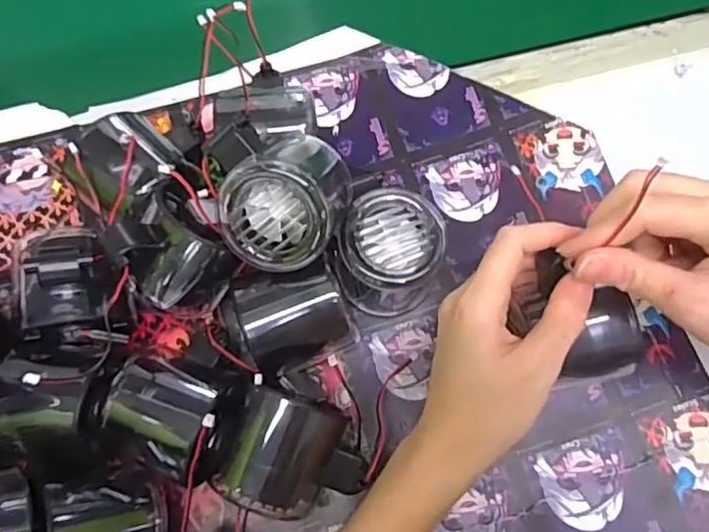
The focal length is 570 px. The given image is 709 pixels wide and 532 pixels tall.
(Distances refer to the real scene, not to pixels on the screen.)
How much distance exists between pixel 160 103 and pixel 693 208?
0.33m

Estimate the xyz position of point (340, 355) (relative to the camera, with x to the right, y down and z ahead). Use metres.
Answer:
(-0.007, 0.052, 0.337)

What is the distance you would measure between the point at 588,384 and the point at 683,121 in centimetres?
18.9

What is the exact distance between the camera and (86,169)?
1.053ft

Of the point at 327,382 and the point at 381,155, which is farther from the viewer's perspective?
the point at 381,155

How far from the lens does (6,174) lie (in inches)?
14.85

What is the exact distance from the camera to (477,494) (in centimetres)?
31.2

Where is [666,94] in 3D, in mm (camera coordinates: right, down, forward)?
(210, -115, 367)

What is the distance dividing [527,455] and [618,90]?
24.7 cm

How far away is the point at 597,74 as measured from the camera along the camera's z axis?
14.98 inches

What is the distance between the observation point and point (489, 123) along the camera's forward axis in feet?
1.19

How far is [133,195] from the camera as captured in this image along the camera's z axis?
12.62 inches

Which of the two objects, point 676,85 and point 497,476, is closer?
point 497,476

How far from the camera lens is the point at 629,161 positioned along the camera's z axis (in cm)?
36.7

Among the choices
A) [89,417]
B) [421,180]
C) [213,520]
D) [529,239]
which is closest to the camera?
[529,239]

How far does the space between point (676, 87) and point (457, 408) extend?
0.27 meters

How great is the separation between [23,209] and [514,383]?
0.31m

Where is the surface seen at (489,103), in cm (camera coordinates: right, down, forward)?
(8.9, -10.7, 36.7)

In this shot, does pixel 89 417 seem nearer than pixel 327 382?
Yes

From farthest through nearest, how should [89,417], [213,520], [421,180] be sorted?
[421,180] → [213,520] → [89,417]

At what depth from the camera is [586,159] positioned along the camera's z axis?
347 millimetres

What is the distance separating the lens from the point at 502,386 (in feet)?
0.82

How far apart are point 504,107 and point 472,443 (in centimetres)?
21.7
